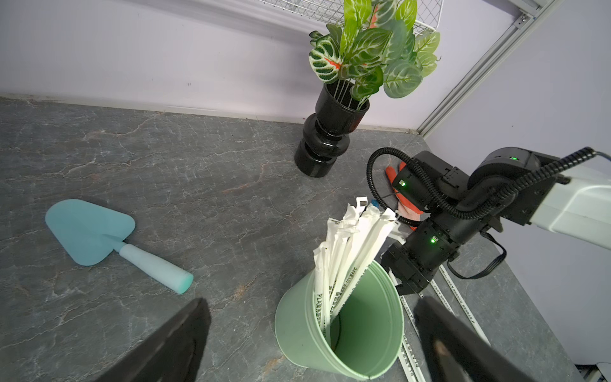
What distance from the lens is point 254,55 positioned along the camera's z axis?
0.45m

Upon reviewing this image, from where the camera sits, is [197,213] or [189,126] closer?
[197,213]

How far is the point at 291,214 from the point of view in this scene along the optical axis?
0.42 metres

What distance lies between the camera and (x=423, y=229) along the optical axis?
0.30 meters

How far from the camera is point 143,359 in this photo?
2.42 inches

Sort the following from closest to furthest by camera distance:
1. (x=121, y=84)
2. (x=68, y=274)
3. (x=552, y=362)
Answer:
(x=68, y=274) → (x=121, y=84) → (x=552, y=362)

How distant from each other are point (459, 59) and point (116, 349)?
3.023 feet

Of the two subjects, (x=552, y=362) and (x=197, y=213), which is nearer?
(x=197, y=213)

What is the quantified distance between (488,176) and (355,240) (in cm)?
16.8

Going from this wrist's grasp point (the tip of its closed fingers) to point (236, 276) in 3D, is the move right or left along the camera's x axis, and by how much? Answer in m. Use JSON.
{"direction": "left", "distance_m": 0.111}

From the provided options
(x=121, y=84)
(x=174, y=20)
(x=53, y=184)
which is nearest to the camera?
(x=53, y=184)

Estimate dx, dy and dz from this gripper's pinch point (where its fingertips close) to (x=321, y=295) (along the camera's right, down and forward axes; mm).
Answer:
(13, 45, 109)

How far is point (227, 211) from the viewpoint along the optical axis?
382 millimetres

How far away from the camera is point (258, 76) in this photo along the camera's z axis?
0.48 meters

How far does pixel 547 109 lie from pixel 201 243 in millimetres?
837

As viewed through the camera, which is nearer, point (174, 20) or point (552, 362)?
point (174, 20)

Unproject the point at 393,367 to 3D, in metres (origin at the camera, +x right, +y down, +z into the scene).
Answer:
(0.135, 0.267, 0.340)

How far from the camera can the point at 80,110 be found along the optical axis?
1.260 feet

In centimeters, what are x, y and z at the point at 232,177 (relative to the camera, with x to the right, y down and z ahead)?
(-14.9, -2.1, 42.2)

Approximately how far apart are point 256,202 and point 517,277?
0.70 m

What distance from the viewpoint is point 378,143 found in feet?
2.17

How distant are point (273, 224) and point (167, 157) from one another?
8.97 inches

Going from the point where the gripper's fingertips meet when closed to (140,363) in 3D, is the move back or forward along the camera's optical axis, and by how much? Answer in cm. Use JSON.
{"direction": "back", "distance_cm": 3.5}

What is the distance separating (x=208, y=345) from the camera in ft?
0.91

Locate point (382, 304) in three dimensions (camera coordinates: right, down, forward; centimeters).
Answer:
(7.8, 11.3, 22.4)

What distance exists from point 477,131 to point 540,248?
340 millimetres

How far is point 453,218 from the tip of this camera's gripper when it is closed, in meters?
0.25
